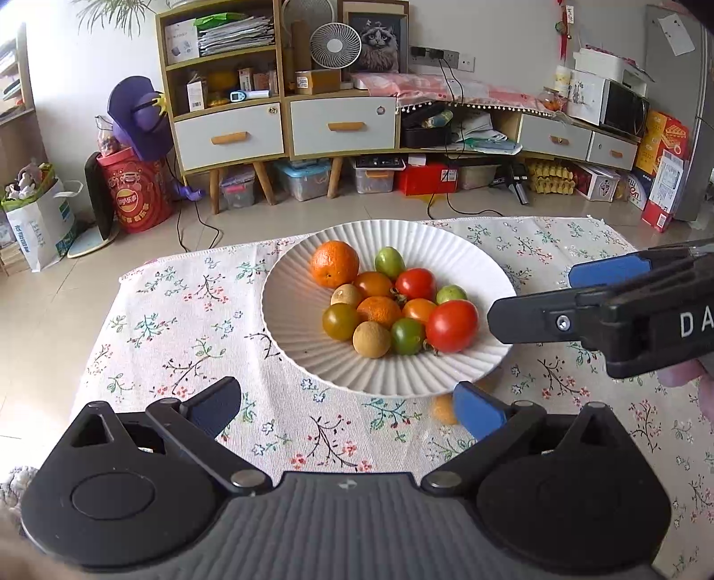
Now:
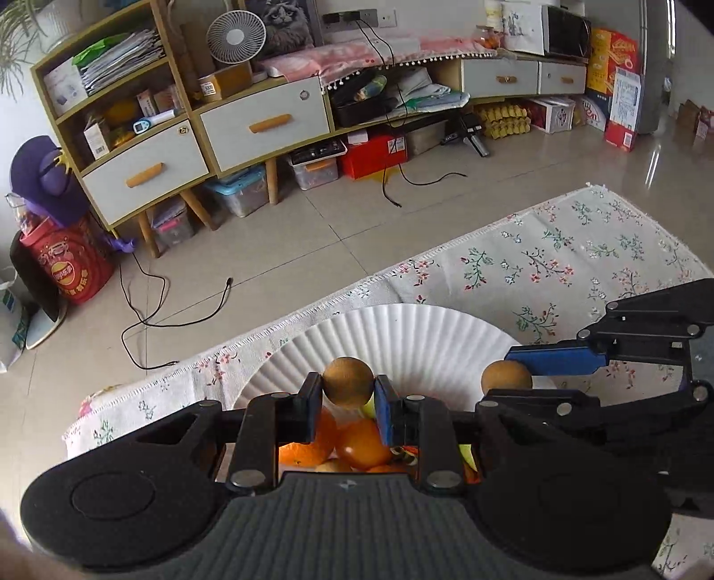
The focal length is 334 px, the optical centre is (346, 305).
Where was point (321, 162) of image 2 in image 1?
[381, 172]
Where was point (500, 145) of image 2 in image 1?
[541, 199]
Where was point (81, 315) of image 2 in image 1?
[131, 242]
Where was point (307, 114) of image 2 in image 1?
[379, 128]
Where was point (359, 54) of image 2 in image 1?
[434, 88]
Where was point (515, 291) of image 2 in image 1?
[502, 254]
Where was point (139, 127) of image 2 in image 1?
[235, 96]
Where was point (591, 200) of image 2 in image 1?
[586, 225]
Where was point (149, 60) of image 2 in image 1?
[260, 43]
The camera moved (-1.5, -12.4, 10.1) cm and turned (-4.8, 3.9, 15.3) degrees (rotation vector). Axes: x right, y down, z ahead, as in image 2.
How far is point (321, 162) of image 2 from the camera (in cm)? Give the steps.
Same point in image 1: (381, 172)
Lens distortion: too large to triangulate
Depth by eye ~ 102.6 cm
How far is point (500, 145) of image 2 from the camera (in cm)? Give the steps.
Same point in image 1: (541, 199)
Lens distortion: too large to triangulate
Depth by eye ~ 116.6 cm
